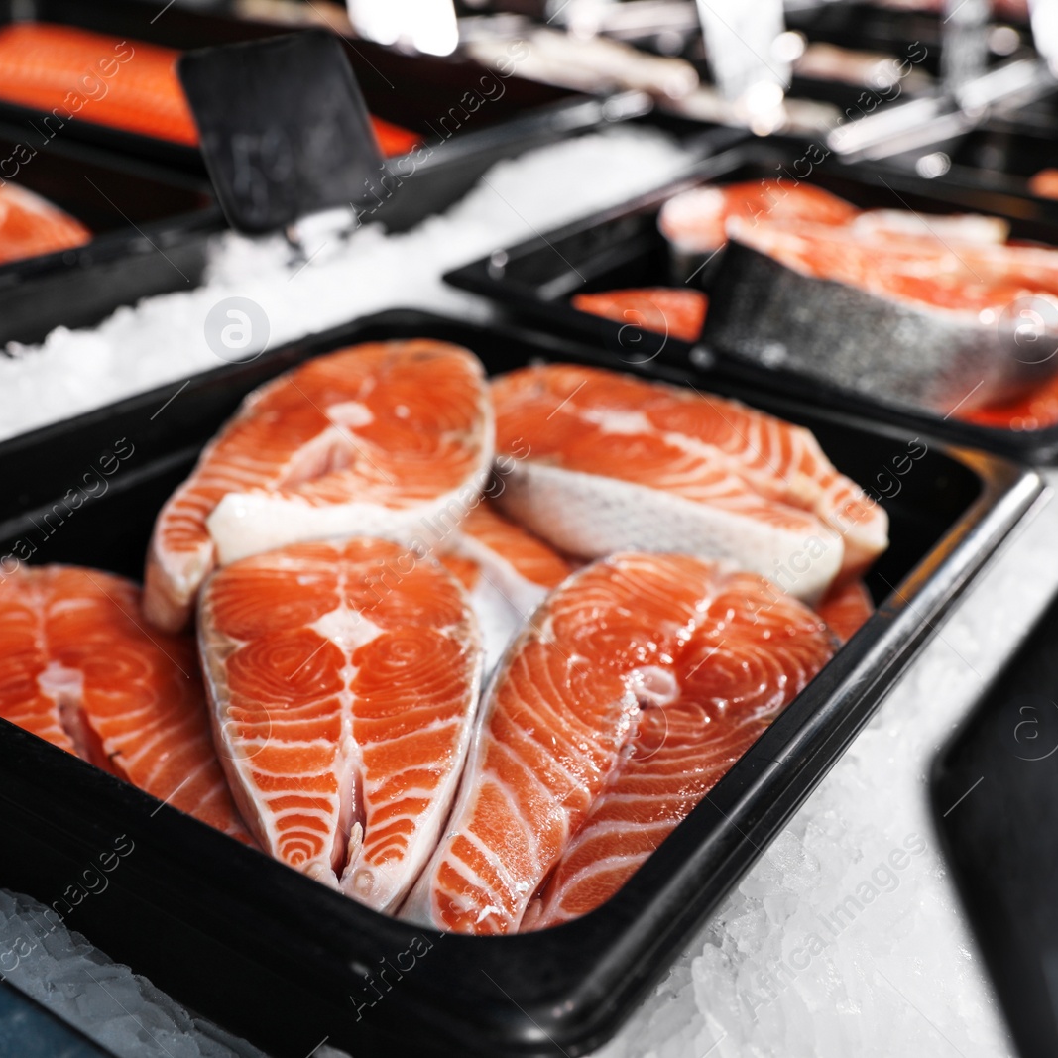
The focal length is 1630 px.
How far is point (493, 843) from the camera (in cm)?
47.5
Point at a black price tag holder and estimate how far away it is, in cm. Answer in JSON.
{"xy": [280, 129], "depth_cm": 80.3}
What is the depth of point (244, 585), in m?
0.564
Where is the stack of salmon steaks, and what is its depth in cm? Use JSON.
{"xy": [436, 626], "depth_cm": 54.8}
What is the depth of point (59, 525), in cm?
62.6
